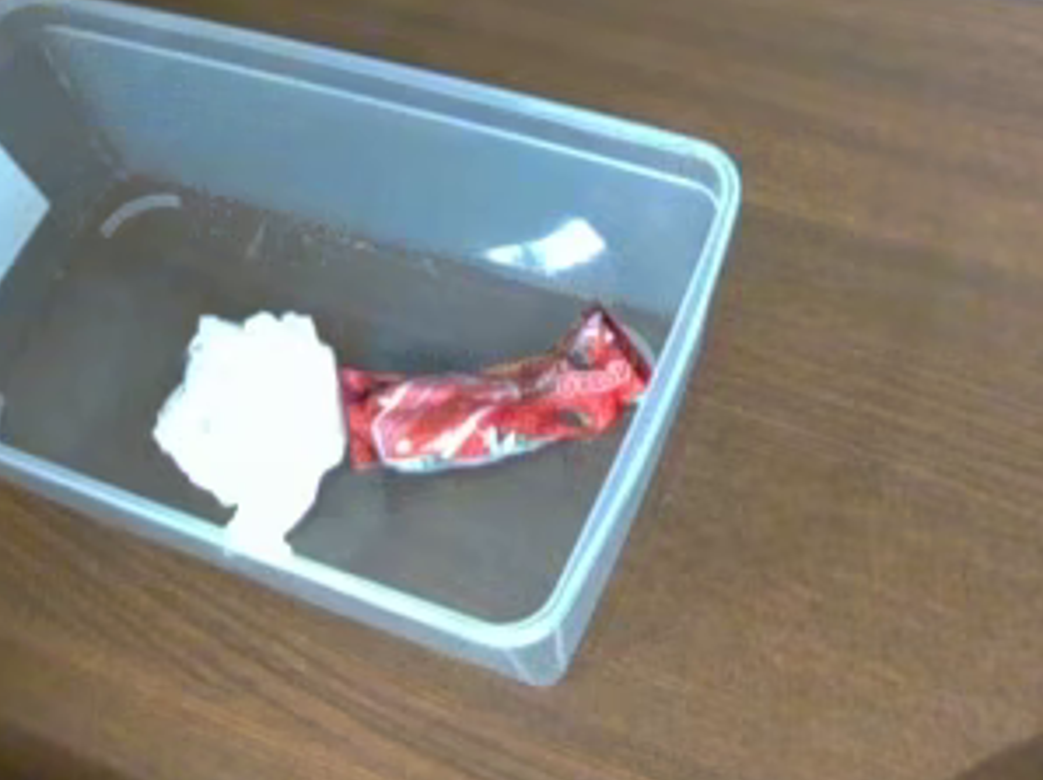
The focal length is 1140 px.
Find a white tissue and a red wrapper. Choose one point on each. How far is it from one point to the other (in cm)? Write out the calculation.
White tissue: pixel (250, 428), depth ≈ 44.4 cm
Red wrapper: pixel (428, 421), depth ≈ 43.4 cm
Difference in the image plane ≈ 7.1 cm
Depth difference = 44.4 - 43.4 = 1.0 cm
Total distance = √(difference in the image plane² + depth difference²) = √(7.1² + 1.0²) = 7.2 cm
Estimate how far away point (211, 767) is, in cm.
42.1
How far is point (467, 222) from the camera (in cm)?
46.2
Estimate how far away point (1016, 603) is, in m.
0.406
